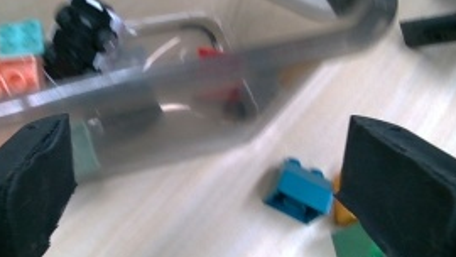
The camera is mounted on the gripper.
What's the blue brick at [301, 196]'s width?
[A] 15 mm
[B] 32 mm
B
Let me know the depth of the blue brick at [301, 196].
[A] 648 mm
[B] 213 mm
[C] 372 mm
B
